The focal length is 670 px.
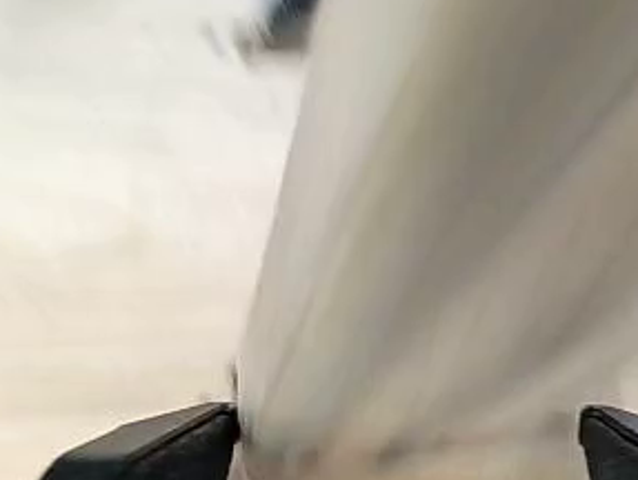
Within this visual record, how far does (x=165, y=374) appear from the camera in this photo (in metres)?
0.120

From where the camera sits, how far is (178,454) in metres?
0.079

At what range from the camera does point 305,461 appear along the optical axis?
10.1cm

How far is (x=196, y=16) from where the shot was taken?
196 millimetres

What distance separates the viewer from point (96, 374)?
0.122 m

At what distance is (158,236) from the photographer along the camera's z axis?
14.4 centimetres

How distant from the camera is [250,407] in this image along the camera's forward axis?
106 mm

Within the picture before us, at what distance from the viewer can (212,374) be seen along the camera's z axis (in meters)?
0.119
